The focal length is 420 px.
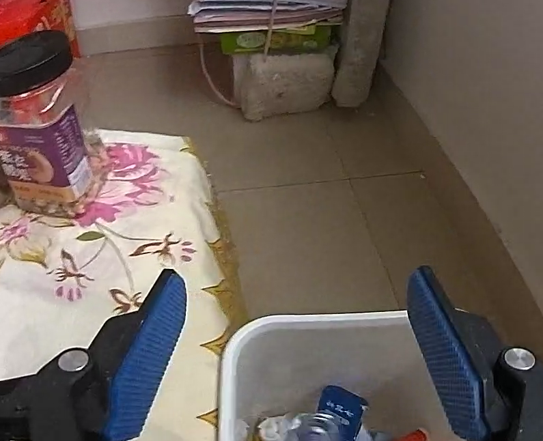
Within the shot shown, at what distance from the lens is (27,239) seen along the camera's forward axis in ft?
1.22

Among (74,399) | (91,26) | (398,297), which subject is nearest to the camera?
(74,399)

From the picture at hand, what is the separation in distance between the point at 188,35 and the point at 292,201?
2.288 ft

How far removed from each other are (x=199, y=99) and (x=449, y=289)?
70.9cm

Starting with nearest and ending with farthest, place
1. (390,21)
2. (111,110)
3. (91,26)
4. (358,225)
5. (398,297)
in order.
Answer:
1. (398,297)
2. (358,225)
3. (390,21)
4. (111,110)
5. (91,26)

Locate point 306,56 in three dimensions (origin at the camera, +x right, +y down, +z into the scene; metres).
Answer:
(0.072, -0.347, 0.842)

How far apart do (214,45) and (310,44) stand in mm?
254

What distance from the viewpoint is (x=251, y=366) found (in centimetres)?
34.5

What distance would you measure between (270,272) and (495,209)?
15.09 inches

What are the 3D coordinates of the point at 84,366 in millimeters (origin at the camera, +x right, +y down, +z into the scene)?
(-37, 30, 75)

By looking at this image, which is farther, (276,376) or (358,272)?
(358,272)

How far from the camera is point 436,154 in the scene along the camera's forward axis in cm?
77.5

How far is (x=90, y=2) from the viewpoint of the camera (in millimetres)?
1026

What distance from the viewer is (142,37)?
1138 mm

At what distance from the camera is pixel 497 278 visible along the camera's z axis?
61.6cm

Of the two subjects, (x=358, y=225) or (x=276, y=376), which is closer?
(x=276, y=376)

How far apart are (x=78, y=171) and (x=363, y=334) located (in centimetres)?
29.8

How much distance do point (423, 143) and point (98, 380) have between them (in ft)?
2.76

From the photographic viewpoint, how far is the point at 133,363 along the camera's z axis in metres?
0.08

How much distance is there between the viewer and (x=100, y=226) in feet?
1.28

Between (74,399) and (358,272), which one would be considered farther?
(358,272)

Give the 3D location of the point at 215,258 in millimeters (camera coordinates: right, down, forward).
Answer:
(-54, 37, 404)

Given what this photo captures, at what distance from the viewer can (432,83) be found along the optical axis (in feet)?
2.50
